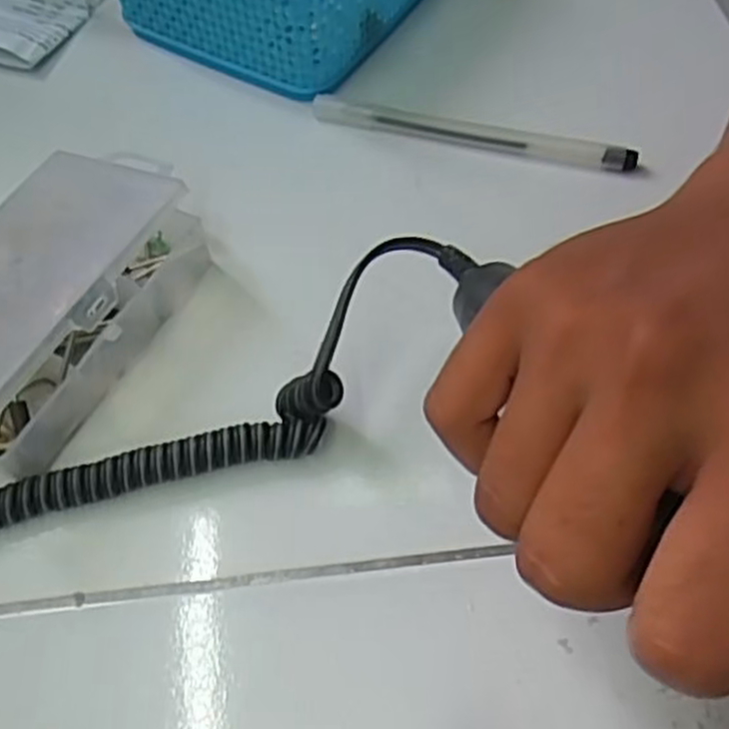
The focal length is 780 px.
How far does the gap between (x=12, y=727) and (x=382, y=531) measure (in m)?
0.13

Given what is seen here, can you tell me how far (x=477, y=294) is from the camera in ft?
0.78

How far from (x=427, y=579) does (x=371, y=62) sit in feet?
0.82

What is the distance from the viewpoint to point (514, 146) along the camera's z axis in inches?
13.45

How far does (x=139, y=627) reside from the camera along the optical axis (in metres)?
0.25

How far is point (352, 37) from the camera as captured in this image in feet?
1.18

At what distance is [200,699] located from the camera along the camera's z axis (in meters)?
0.23

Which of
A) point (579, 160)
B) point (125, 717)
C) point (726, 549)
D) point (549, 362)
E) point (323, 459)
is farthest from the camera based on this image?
point (579, 160)

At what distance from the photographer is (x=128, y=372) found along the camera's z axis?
0.29m

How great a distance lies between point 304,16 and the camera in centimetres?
33.0

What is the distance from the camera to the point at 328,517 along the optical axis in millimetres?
261

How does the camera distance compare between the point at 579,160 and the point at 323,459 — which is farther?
the point at 579,160

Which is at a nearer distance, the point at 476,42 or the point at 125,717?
the point at 125,717

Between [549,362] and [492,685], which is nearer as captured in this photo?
[549,362]

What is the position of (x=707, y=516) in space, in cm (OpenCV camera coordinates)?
(6.1, 2.7, 14.2)

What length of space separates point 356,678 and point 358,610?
0.02 metres

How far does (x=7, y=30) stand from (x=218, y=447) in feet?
0.86

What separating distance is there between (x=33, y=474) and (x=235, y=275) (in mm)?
110

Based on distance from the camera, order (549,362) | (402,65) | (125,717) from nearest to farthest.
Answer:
1. (549,362)
2. (125,717)
3. (402,65)

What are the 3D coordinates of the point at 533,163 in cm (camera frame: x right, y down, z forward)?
(7.2, -8.7, 34.1)

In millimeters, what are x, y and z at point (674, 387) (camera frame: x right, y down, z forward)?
(57, 4, 148)

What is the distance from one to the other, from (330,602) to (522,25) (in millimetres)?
309

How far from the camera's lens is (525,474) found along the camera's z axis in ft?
0.57
